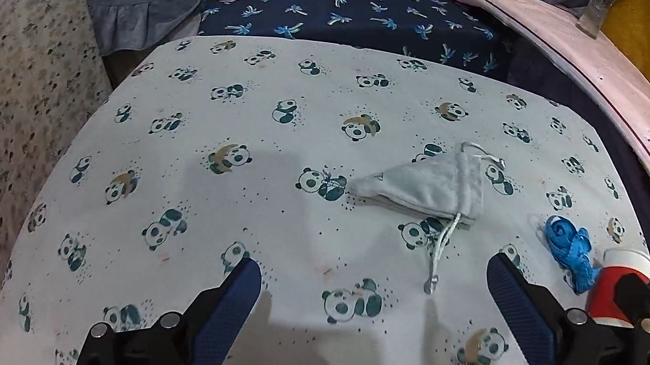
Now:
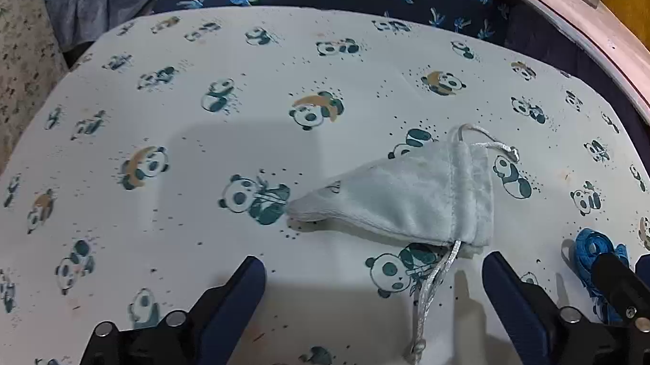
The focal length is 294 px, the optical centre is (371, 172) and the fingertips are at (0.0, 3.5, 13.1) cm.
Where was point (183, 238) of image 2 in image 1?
[269, 208]
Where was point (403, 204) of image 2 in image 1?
[424, 189]
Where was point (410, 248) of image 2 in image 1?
[427, 220]
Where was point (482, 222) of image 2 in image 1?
[475, 203]
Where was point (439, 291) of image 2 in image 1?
[446, 248]
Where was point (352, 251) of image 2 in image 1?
[389, 219]
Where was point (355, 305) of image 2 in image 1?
[391, 253]
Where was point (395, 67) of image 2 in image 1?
[415, 98]
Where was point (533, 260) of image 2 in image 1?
[514, 236]
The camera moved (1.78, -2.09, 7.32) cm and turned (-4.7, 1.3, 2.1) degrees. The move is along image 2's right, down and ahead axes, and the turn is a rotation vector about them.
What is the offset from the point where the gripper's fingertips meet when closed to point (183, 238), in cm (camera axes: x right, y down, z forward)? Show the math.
Same point in image 1: (269, 208)
Lens distortion: too large to triangulate
Estimated depth ≈ 11.9 cm
Right of the camera ≈ -9.2 cm
Down from the camera ≈ 3.2 cm
From the fingertips = (right, down, depth) − fingertips = (-9.2, 3.2, 11.9) − (0.0, 3.5, 13.1) = (-9.2, -0.3, -1.2) cm
If I closed now, would that point be between the fingertips? no
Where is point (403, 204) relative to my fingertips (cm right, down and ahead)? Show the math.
Same point in image 1: (424, 189)
Lens distortion: small
With the camera's turn undone = (424, 189) rotated by (4.7, -1.3, -2.1) degrees = (417, 163)
Disparity in y = 163 − 204 = -41 px
Pixels from centre = 163 − 172 = -9 px
Depth = (focal length × move down − pixels from centre × move ahead) ÷ disparity = (294 × (-2.09) − (-9) × 7.32) ÷ (-41) = (-614.46 − (-65.88)) ÷ (-41) = -548.58 ÷ (-41) = 13.4 cm
Right of the camera = (x − centre x) × depth ÷ focal length = (403 − 371) × 13.4 ÷ 294 = 1.5 cm
Down from the camera = (y − centre y) × depth ÷ focal length = (204 − 172) × 13.4 ÷ 294 = 1.5 cm
From the fingertips = (right, down, depth) − fingertips = (1.5, 1.5, 13.4) − (0.0, 3.5, 13.1) = (1.5, -2.0, 0.3) cm
If I closed now, would that point be between the fingertips? no
